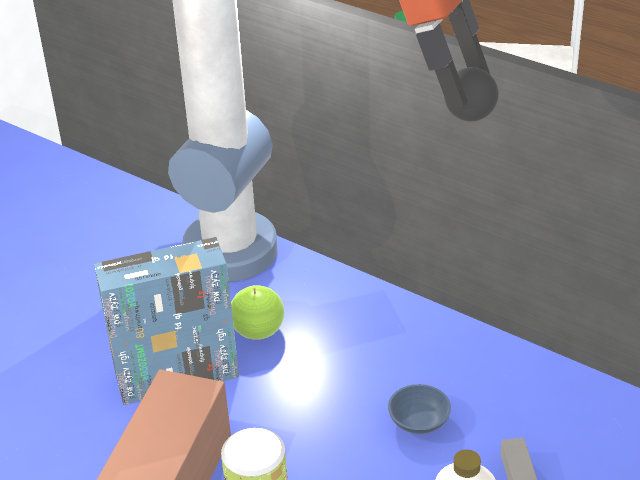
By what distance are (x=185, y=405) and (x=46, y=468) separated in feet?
0.69

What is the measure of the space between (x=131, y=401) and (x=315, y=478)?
0.28 m

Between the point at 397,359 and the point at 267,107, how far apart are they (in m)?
0.56

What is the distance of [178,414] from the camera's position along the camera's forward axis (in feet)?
5.00

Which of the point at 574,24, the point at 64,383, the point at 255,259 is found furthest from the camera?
the point at 574,24

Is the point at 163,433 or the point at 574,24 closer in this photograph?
the point at 163,433

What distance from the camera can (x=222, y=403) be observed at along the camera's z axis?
1.57 m

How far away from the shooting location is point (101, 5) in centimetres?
219.4

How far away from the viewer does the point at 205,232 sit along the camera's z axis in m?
1.86

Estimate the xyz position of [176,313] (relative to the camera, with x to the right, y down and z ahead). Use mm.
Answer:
(-182, 93, 1609)

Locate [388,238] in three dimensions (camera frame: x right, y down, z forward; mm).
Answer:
(113, -2, 2081)

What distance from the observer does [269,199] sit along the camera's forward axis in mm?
2209

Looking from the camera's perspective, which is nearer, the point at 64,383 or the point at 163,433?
the point at 163,433

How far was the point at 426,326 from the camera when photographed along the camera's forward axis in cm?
177.4

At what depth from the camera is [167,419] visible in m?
1.52

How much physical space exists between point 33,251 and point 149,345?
39.9cm

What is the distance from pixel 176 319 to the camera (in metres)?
1.61
